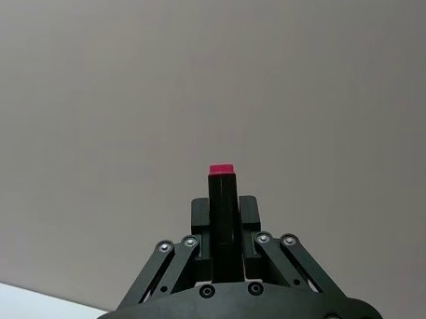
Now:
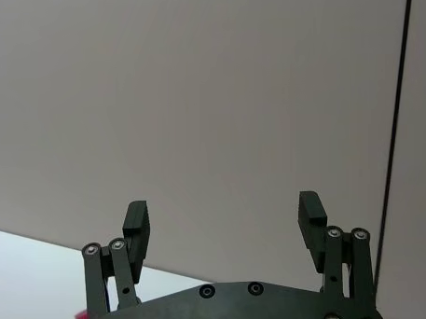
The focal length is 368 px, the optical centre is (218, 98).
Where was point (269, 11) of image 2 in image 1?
[286, 60]
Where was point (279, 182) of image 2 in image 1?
[300, 230]
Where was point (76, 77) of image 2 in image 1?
[92, 125]
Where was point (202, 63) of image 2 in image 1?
[220, 112]
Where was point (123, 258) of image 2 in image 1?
on the gripper
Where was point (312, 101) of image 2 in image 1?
[332, 148]
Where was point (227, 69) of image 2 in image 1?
[245, 117]
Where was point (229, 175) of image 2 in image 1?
hidden
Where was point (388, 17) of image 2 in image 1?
[406, 65]
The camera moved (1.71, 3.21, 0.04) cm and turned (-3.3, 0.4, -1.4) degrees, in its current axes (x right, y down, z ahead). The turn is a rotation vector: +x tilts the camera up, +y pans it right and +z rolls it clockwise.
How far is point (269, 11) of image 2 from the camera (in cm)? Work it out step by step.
In image 1: (286, 60)
Lens distortion: small
Without the rotation = (286, 60) rotated by (3.3, -0.4, 1.4) degrees = (285, 40)
Disparity in y = 40 − 11 = 29 px
Pixels from centre = 40 − 98 = -58 px
Depth = (focal length × move down − pixels from centre × move ahead) / disparity = (368 × 3.21 − (-58) × 0.04) / 29 = (1181.28 − (-2.32)) / 29 = 1183.6 / 29 = 40.8 cm
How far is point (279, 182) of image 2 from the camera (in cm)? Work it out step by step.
In image 1: (300, 230)
Lens distortion: small
Without the rotation = (300, 230) rotated by (3.3, -0.4, 1.4) degrees = (293, 208)
Disparity in y = 208 − 182 = 26 px
Pixels from centre = 208 − 98 = 110 px
Depth = (focal length × move down − pixels from centre × move ahead) / disparity = (368 × 3.21 − 110 × 0.04) / 26 = (1181.28 − 4.4) / 26 = 1176.88 / 26 = 45.3 cm
